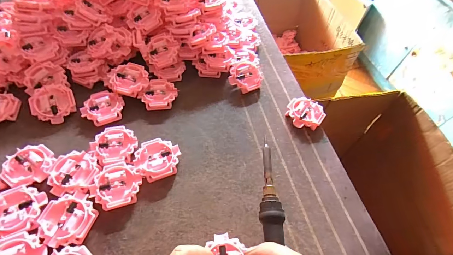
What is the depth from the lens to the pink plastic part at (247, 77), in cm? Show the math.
Edges: (228, 77), (263, 77)
True size parallel to the image plane ≈ 5.5 cm
Size in pixels = 263 − 228 = 35 px
Focal length ≈ 260 px
Distance from the camera = focal length × true size / size in pixels = 260 × 5.5 / 35 = 40.9 cm
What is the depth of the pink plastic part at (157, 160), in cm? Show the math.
Edges: (132, 160), (179, 160)
True size parallel to the image plane ≈ 5.8 cm
Size in pixels = 179 − 132 = 47 px
Distance from the camera = focal length × true size / size in pixels = 260 × 5.8 / 47 = 32.1 cm
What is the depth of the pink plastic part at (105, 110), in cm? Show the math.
Edges: (79, 108), (123, 108)
True size parallel to the image plane ≈ 6.0 cm
Size in pixels = 123 − 79 = 44 px
Distance from the camera = focal length × true size / size in pixels = 260 × 6.0 / 44 = 35.5 cm
